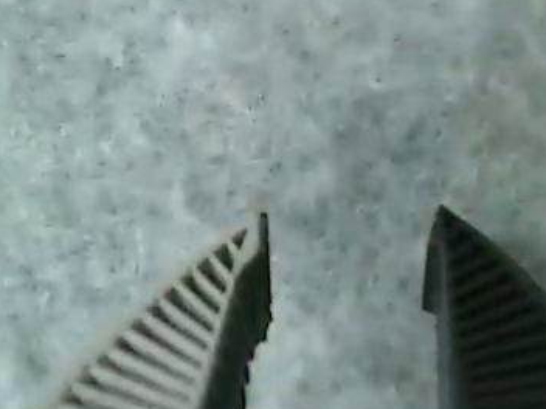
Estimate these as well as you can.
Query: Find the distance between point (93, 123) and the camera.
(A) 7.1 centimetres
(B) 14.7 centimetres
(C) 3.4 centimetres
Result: B
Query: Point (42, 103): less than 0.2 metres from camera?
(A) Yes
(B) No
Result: A
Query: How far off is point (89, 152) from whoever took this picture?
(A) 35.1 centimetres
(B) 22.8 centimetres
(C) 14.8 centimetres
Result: C
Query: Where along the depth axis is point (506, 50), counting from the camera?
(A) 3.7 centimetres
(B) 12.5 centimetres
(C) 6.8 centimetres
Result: B
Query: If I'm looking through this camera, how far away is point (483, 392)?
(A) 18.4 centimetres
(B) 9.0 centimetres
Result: B
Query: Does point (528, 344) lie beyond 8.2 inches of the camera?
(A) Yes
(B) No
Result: B
